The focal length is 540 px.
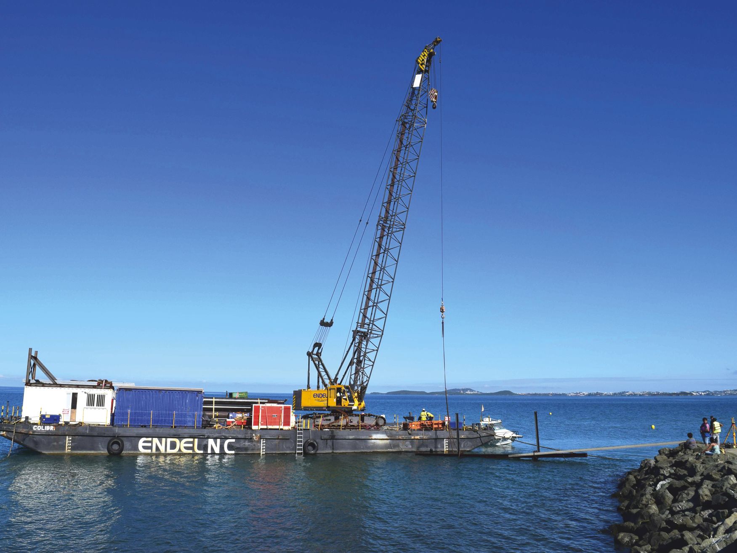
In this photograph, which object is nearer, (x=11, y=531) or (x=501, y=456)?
(x=11, y=531)

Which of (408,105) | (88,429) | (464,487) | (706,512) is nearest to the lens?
(706,512)

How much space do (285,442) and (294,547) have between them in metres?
29.1

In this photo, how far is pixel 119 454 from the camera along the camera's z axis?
52.2m

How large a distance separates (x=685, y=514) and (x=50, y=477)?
44346mm

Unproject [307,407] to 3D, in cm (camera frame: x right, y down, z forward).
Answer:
(-747, 1580, 6521)

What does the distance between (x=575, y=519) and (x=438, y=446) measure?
26798mm

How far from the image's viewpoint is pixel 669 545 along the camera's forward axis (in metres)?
25.8

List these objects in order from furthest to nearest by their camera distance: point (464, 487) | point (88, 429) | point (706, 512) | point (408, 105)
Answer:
1. point (408, 105)
2. point (88, 429)
3. point (464, 487)
4. point (706, 512)

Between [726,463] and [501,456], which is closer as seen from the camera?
[726,463]

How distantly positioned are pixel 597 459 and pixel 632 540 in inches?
1211

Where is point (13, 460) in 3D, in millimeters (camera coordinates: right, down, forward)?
(-33435, 17281, 50277)

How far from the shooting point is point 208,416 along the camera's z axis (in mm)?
61603

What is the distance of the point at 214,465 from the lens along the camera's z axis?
49695 millimetres

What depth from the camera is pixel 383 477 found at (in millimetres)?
46807

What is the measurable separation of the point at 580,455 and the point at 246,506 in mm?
35669

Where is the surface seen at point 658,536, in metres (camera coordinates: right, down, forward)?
(14.33, 12.82, 26.85)

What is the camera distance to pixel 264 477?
4494 cm

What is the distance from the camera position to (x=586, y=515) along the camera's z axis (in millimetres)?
35032

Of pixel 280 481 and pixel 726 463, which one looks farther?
pixel 280 481

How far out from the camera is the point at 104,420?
54284mm

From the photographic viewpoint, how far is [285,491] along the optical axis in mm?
40285

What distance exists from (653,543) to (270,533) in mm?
19869
